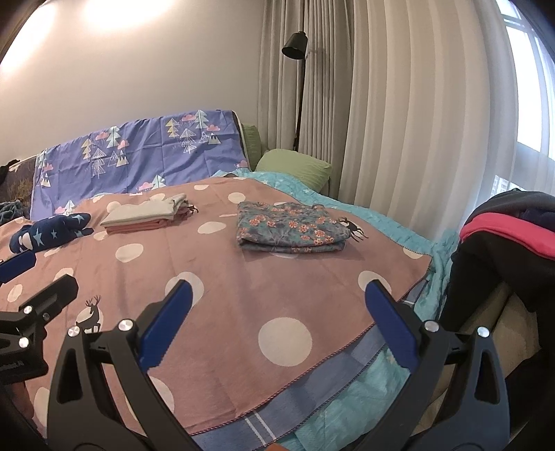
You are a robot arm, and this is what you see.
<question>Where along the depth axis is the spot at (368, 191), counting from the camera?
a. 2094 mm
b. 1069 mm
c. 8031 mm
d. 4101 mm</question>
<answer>b.</answer>
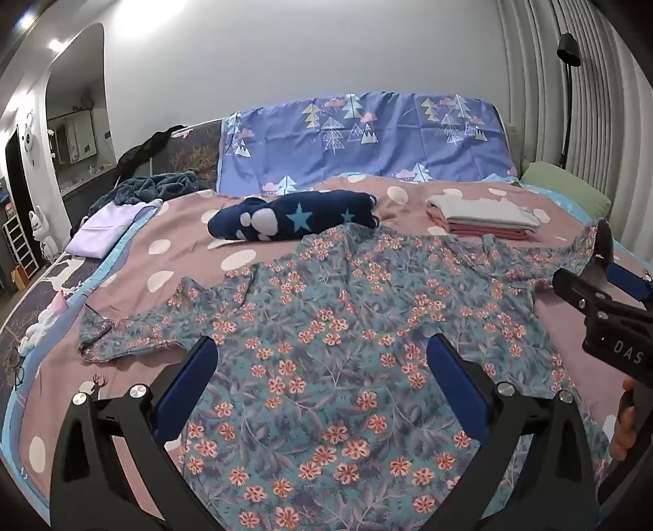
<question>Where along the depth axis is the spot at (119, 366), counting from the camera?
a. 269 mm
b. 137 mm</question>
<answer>a.</answer>
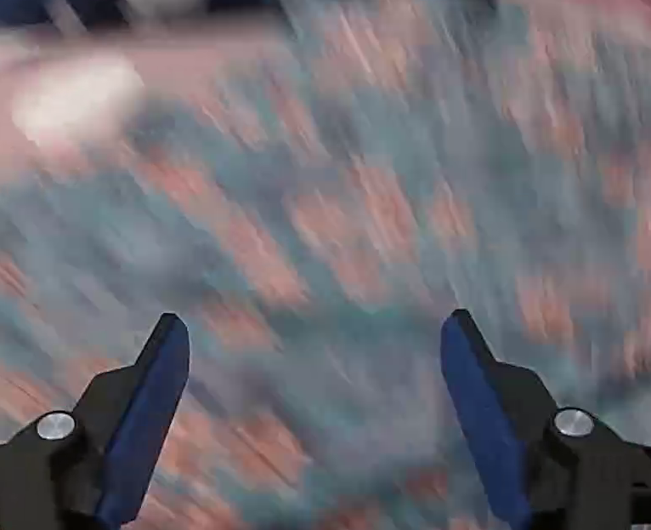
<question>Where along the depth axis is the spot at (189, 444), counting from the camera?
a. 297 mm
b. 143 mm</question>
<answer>b.</answer>
